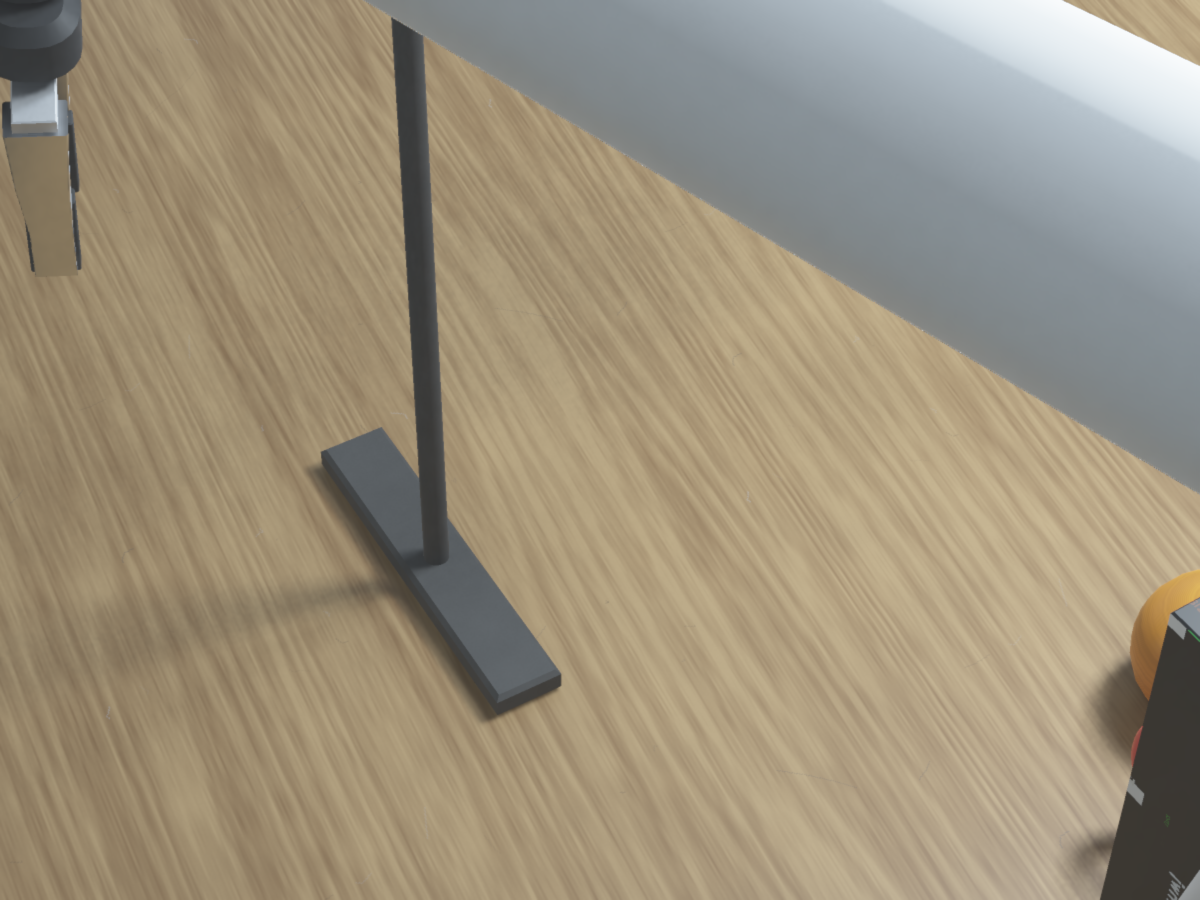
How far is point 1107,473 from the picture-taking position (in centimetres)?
122.2

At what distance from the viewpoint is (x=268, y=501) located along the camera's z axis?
3.963ft

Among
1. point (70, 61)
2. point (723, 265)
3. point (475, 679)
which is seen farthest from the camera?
point (723, 265)

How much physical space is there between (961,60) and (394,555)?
2.161 feet

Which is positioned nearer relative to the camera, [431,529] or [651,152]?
[651,152]

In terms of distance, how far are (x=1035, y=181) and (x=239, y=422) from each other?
75.4cm

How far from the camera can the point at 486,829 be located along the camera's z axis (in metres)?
1.091

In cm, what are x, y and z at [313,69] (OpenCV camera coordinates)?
(-14.5, -19.3, 140.8)

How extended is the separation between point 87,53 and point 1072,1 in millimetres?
511

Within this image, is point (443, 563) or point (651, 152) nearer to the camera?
point (651, 152)

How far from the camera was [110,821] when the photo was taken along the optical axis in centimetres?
109.2

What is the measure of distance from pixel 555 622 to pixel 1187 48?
0.499 metres

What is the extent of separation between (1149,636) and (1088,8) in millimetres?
462

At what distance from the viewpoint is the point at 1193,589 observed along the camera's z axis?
1100 mm

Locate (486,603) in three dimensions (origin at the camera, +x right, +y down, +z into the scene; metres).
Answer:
(-0.047, 0.064, 1.154)

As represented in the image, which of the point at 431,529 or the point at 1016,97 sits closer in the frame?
the point at 1016,97

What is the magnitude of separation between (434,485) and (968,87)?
611 mm

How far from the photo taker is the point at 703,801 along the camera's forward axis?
1101 mm

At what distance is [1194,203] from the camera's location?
0.510 metres

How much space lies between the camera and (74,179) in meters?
1.032

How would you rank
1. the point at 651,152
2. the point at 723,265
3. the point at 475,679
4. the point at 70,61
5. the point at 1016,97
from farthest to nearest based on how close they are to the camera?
the point at 723,265, the point at 475,679, the point at 70,61, the point at 651,152, the point at 1016,97

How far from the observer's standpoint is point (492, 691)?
1124 millimetres

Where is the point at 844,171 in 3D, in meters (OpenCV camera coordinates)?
(0.049, -0.056, 0.556)
